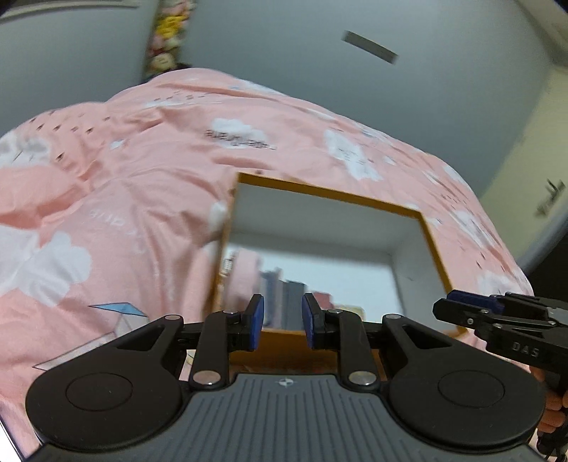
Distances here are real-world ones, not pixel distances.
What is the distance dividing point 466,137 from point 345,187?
209.0cm

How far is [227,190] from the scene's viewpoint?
1.324 ft

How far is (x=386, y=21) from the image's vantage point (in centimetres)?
138.4

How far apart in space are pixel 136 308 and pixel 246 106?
2.003 ft

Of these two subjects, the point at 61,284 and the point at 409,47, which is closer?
the point at 61,284

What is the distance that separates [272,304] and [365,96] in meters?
2.058

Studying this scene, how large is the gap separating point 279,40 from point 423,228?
74.83 inches

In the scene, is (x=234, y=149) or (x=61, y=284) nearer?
(x=61, y=284)

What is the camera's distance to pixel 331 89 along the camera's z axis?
1801mm

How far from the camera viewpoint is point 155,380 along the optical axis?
5.5 centimetres

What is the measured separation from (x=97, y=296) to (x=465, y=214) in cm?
112.8

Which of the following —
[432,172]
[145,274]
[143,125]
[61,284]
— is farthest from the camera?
[432,172]

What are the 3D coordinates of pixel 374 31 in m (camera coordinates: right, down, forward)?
(0.669, -1.549, 1.458)

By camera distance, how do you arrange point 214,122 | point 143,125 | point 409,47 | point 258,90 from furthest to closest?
point 409,47 > point 258,90 > point 214,122 > point 143,125

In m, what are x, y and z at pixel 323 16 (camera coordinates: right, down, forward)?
(0.278, -1.628, 1.426)

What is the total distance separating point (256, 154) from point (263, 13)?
1711 mm

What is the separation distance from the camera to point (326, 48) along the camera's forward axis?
159.7 cm

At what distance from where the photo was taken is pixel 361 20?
4.640ft

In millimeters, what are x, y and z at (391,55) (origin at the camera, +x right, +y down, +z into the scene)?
(815, -1399, 1562)

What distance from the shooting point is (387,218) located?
408mm

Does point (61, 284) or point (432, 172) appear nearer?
point (61, 284)

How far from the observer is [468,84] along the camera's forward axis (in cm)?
155.7

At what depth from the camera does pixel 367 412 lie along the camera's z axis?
48 mm
